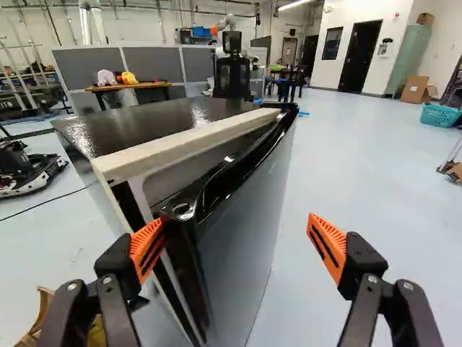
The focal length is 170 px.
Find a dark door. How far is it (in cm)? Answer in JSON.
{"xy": [359, 56], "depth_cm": 534.4}
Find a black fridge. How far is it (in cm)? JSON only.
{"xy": [163, 126], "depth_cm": 30.3}
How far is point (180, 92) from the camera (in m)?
2.915
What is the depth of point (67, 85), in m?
2.208
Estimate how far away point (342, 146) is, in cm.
220.1
